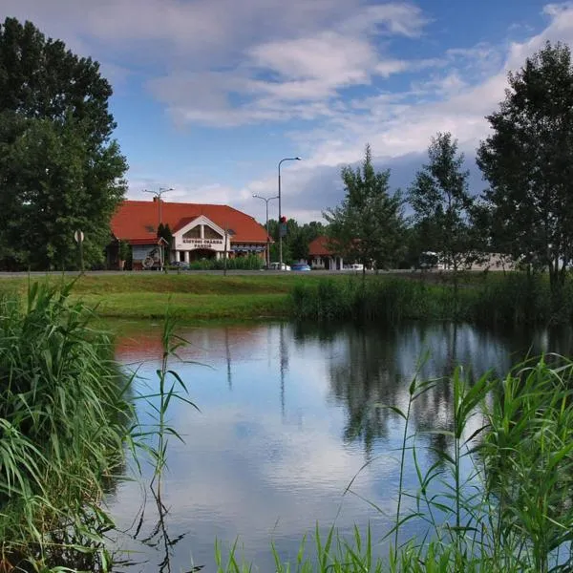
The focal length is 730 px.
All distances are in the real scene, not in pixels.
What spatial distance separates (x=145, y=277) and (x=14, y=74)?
2052 centimetres

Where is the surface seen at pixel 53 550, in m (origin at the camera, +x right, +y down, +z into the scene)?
(-1.66, 1.88, 5.18)

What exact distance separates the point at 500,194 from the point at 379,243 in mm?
5111

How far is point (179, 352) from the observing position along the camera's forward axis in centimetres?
1499

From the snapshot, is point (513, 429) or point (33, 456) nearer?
point (513, 429)

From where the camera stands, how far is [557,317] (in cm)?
2300

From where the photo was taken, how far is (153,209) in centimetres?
6838

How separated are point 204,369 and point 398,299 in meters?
12.1

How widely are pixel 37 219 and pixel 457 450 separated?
36005 mm

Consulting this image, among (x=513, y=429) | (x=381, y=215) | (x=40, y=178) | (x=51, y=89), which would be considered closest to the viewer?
(x=513, y=429)

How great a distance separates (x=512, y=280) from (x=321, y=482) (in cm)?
1886

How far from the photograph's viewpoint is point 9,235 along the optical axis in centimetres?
3838

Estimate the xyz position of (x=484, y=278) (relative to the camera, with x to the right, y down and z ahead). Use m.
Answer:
(6.86, -0.28, 25.22)

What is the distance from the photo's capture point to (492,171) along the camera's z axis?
24.5 metres

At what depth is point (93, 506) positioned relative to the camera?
539 centimetres

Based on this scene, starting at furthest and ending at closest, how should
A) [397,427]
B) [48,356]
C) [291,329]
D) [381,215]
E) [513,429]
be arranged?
1. [381,215]
2. [291,329]
3. [397,427]
4. [48,356]
5. [513,429]

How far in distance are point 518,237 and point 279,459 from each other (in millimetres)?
18176

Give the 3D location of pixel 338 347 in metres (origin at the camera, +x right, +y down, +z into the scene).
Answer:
(1.23, 1.44, 17.28)

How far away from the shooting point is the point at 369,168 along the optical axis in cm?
2823

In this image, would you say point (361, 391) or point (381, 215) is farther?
point (381, 215)

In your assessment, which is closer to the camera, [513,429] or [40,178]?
[513,429]

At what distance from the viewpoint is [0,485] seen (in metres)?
4.61

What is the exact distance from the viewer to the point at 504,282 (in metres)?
24.6
